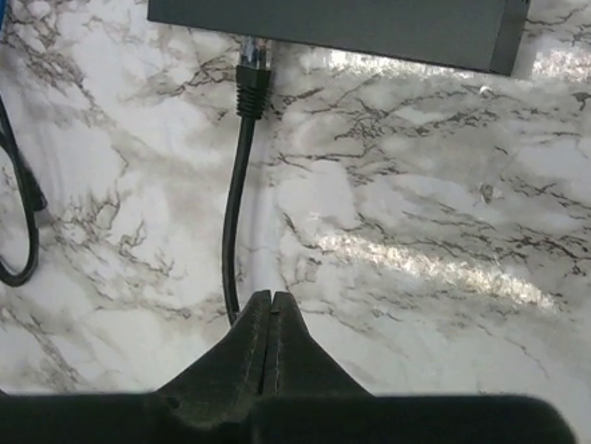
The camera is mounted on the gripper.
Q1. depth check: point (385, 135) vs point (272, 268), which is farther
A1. point (272, 268)

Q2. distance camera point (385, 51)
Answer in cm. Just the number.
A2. 17.5

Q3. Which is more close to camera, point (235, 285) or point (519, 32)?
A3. point (519, 32)

